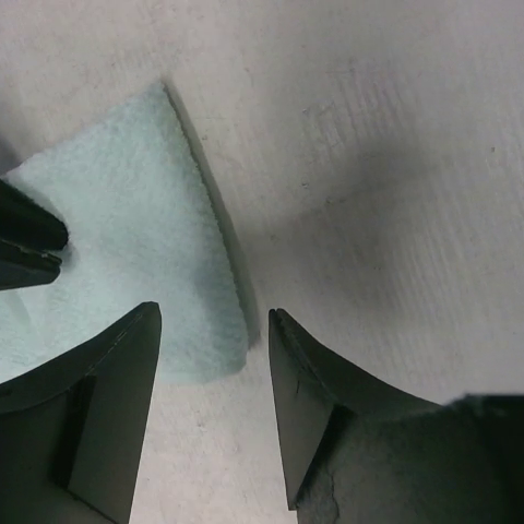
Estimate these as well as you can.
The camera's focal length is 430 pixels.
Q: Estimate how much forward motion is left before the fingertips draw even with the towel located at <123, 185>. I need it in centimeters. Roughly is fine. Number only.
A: 7
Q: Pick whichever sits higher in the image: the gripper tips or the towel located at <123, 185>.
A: the towel located at <123, 185>
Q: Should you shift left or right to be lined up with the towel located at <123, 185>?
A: left
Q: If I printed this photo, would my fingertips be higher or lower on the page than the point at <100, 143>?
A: lower
